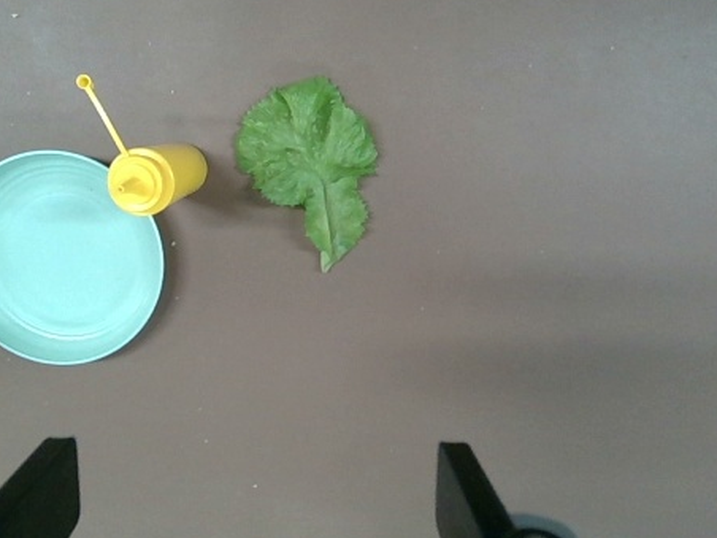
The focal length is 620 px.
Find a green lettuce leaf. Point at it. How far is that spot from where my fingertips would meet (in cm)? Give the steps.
Where the fingertips would meet: pixel (263, 456), depth ≈ 16.4 cm
Green lettuce leaf: pixel (305, 146), depth ≈ 54.5 cm
Forward = object depth − fingertip depth = 54.5 − 16.4 = 38.1 cm
Right of the fingertips ≈ 1.2 cm
Down from the fingertips ≈ -13.6 cm
Distance = √(forward² + right² + down²) = √(38.1² + 1.2² + (-13.6)²) = 40.5 cm
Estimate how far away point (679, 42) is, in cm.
53.4
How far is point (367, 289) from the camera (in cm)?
57.6
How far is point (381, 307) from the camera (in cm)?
57.9
